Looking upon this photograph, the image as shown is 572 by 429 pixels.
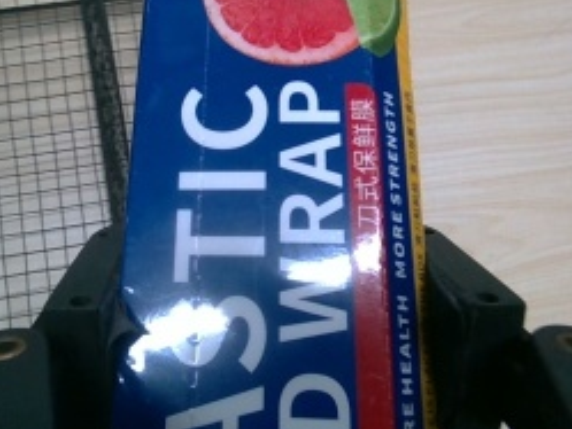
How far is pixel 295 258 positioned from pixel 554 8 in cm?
46.7

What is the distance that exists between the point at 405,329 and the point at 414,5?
1.326 ft

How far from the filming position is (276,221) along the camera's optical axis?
7.8 centimetres

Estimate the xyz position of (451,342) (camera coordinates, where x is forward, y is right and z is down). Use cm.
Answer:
(7.5, 2.3, 1.8)

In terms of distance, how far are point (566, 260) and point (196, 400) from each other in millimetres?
401

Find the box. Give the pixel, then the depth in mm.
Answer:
(267,235), 78 mm

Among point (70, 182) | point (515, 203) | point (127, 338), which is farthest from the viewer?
point (515, 203)

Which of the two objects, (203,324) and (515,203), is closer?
(203,324)

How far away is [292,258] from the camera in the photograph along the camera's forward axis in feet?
0.252

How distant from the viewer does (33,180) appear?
0.337 m

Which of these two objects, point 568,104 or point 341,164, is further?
point 568,104

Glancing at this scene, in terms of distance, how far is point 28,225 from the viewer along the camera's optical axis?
33.0 centimetres

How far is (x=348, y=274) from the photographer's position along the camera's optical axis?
3.03 inches

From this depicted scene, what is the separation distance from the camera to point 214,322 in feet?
0.240

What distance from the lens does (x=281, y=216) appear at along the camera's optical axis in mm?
79

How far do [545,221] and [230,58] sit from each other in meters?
0.381

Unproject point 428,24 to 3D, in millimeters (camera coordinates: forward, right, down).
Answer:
(424, 112, -153)

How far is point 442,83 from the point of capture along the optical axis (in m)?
0.415
